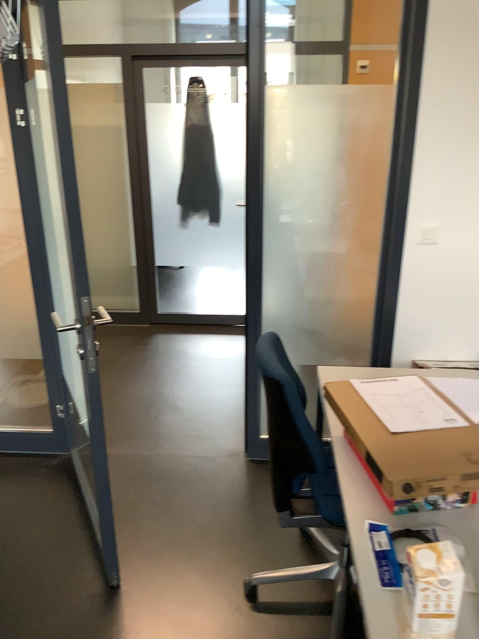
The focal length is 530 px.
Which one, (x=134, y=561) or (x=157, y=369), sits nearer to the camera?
(x=134, y=561)

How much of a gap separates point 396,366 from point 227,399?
124 centimetres

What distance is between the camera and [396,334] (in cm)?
236

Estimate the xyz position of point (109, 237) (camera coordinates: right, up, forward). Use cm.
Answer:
(-107, 63, 440)

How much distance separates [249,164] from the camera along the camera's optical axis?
219 cm

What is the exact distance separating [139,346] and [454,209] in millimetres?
2585

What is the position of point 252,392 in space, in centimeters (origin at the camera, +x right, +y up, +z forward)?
(7, -39, 259)

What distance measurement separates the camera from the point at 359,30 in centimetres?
373

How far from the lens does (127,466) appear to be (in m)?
2.60

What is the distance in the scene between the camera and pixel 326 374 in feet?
5.86

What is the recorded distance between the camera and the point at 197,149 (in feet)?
13.4

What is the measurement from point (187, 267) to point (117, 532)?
2530mm

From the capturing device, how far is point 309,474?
5.26 ft

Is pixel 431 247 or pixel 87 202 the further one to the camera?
pixel 87 202

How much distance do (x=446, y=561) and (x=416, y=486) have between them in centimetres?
34

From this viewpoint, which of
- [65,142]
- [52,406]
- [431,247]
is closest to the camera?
[65,142]

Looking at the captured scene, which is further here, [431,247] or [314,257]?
[314,257]

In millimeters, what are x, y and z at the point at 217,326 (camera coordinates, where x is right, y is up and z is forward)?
(-174, -118, 4309)

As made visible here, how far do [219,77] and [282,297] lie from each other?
222cm

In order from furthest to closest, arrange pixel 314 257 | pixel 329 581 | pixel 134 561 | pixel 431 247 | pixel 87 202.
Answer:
pixel 87 202
pixel 314 257
pixel 431 247
pixel 134 561
pixel 329 581

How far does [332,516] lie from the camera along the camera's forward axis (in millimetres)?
1650

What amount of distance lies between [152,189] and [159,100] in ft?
2.17

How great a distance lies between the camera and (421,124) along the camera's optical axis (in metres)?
2.04
